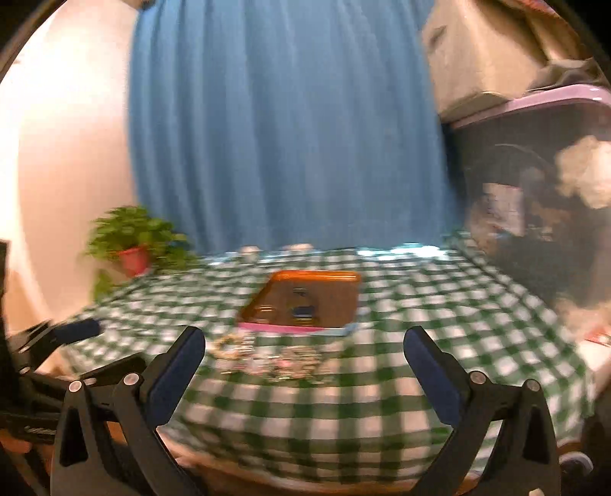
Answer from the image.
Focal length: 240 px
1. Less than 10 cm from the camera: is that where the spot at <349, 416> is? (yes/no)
No
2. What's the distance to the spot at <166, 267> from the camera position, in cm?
82.3 cm
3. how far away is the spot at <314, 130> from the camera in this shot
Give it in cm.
64.5 cm
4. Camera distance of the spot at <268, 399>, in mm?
287 mm
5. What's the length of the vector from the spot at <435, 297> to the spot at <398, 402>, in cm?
29.4 cm
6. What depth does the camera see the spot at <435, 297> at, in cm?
46.4 cm
